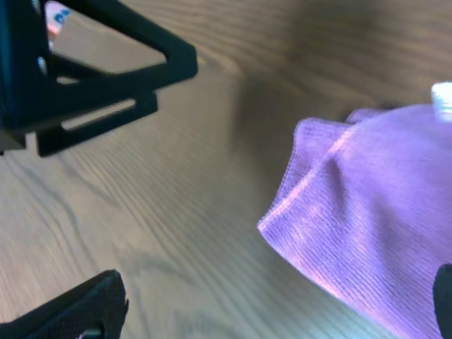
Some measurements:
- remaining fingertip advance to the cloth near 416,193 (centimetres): 6
